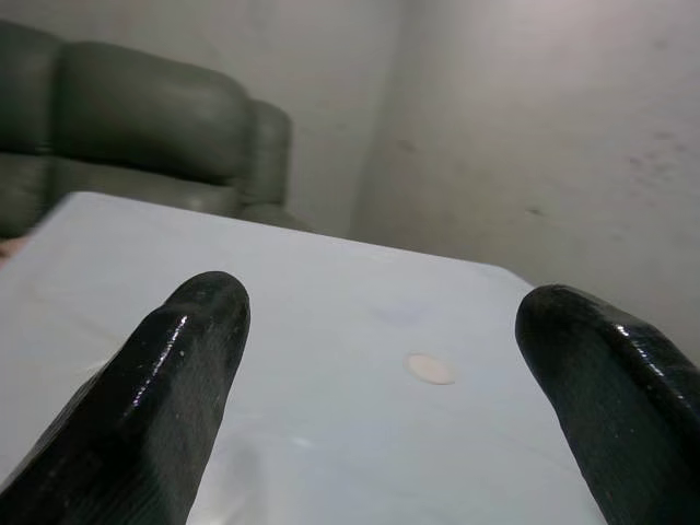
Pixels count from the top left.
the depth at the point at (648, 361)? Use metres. Roughly 0.066 m.
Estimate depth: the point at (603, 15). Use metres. 0.882 m from the camera.
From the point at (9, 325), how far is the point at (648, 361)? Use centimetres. My estimate is 39.7 cm.
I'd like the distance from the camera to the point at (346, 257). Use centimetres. 78.3 cm.
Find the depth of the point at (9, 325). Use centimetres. Its depth is about 32.4 cm.
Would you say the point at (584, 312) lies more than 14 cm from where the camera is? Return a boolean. false
